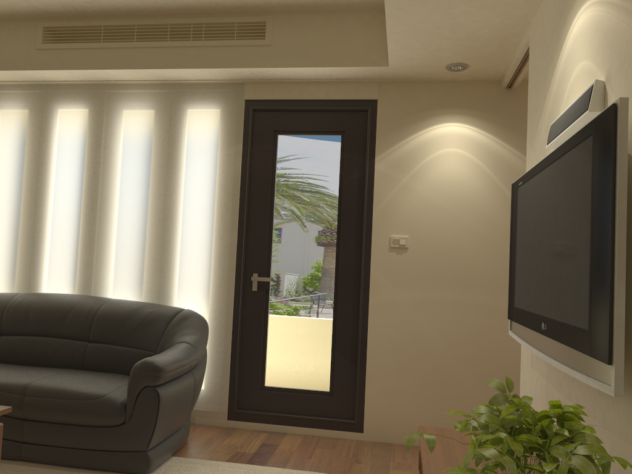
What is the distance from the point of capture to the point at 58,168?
4383mm

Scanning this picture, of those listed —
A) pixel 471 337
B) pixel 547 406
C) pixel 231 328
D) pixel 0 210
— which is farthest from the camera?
pixel 0 210

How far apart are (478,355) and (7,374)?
120 inches

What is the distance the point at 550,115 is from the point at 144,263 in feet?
10.00

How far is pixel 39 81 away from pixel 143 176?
3.88ft

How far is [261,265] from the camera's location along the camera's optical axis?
4.12 meters

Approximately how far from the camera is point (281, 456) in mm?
3492

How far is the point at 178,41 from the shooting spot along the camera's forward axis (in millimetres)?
4212

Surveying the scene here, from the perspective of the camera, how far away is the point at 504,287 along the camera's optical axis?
381cm

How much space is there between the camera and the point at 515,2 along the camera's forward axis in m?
2.77

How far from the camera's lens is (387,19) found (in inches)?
119

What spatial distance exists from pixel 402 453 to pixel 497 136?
7.50ft

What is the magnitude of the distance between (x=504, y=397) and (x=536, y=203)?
1.11 metres

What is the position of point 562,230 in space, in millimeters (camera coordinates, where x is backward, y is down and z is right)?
(-1836, -22, 827)

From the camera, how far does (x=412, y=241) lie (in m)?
3.93

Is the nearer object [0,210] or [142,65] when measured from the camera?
[142,65]

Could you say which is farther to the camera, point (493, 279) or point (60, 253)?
point (60, 253)

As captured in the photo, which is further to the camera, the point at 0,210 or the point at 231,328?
the point at 0,210

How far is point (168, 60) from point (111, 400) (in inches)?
94.0

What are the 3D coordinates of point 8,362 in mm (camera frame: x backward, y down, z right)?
(-3852, 884, -2161)

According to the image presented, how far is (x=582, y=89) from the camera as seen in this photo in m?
2.05

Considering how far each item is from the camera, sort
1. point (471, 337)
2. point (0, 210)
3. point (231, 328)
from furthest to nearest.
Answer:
point (0, 210), point (231, 328), point (471, 337)

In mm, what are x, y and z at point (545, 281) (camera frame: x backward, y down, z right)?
(-2024, 165, 850)
